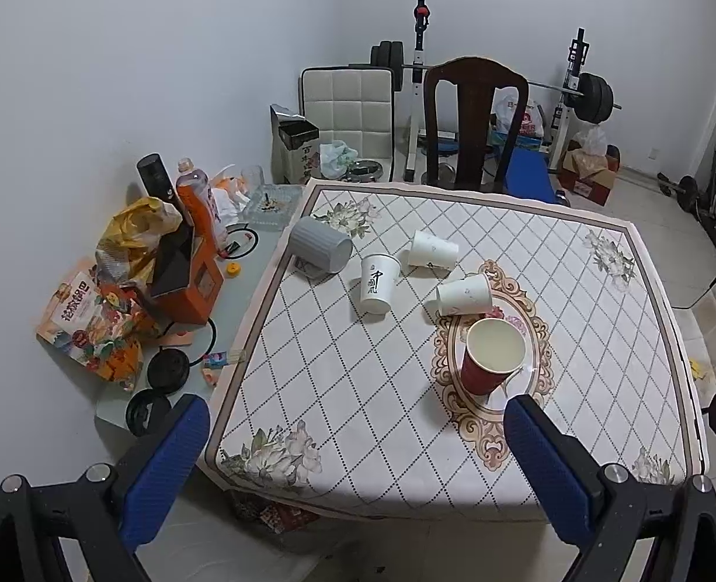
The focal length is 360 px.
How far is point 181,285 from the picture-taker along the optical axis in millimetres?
508

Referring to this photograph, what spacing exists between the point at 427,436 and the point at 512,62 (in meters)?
2.277

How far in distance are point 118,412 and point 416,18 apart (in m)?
2.147

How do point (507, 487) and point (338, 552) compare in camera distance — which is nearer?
point (507, 487)

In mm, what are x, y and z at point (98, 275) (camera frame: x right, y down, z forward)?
(-447, -27, 500)

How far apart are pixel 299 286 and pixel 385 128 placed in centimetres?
101.8

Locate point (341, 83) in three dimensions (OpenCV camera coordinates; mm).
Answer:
(-64, -851, 1301)

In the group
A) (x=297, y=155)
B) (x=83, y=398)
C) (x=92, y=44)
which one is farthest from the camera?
(x=297, y=155)

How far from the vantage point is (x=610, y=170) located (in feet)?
5.838

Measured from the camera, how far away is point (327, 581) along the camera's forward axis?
78.6 centimetres

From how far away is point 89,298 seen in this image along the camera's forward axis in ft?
1.527

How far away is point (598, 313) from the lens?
582 millimetres

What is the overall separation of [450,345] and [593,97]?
193.4cm

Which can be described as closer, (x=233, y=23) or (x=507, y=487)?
(x=507, y=487)

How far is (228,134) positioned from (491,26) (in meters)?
1.797

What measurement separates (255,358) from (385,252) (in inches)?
12.63

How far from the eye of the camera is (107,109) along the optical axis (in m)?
0.462

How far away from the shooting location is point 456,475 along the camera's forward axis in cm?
42.9

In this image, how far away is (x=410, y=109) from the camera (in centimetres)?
214.8

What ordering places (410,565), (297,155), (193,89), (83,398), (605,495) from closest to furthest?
(605,495) → (83,398) → (193,89) → (410,565) → (297,155)

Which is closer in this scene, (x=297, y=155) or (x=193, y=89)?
(x=193, y=89)

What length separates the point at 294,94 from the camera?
1.302m

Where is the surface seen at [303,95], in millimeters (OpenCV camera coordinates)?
(-226, -825, 1344)
